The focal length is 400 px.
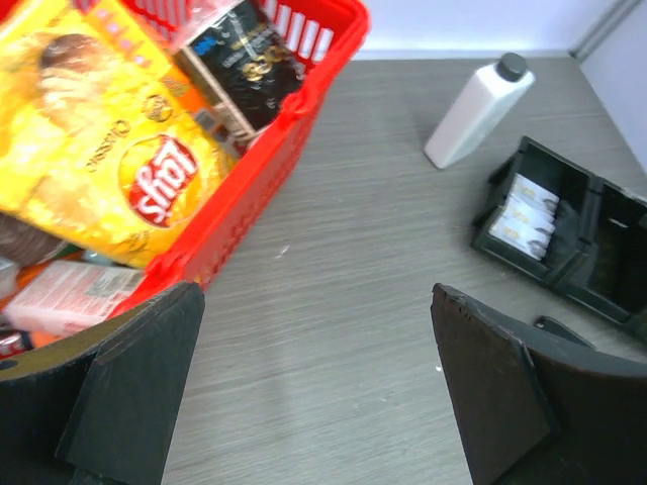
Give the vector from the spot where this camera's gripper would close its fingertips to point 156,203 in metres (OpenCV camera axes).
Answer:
(-0.148, -0.055, 0.207)

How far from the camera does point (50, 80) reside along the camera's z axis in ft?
0.994

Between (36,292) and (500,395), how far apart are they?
38.6 cm

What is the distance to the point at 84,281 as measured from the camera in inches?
13.99

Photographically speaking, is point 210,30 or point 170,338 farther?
point 210,30

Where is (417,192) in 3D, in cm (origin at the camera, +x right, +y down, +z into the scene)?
(13.5, -7.6, 58.0)

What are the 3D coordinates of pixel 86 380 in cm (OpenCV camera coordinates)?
(-4.6, 2.6, 7.6)

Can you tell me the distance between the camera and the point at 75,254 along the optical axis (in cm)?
39.3

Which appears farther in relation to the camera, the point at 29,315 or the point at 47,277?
the point at 47,277

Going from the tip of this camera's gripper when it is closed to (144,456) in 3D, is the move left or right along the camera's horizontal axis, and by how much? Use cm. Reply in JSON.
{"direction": "left", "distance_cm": 4.3}

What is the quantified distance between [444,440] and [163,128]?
1.452ft

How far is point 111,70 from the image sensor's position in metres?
0.326

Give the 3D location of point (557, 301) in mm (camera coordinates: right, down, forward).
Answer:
(325, 79, 549)

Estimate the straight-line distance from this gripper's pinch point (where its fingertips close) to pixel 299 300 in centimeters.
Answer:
33.5

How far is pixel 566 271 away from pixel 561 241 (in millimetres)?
46

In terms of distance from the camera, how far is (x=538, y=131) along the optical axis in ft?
2.256

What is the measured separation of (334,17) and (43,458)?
15.33 inches

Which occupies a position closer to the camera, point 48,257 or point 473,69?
point 48,257

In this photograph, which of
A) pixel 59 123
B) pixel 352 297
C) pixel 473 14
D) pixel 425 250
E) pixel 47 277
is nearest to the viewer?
pixel 59 123

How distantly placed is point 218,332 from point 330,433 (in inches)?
6.48

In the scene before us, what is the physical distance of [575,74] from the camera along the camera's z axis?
30.68 inches

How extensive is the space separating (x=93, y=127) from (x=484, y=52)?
2.335ft

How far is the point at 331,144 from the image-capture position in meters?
0.587

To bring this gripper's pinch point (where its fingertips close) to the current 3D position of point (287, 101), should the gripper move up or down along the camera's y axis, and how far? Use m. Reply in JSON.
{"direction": "up", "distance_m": 0.124}

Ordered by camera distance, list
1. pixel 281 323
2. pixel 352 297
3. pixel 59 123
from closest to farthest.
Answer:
1. pixel 59 123
2. pixel 281 323
3. pixel 352 297

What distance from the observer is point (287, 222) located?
1.704 feet

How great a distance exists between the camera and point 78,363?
2.91 inches
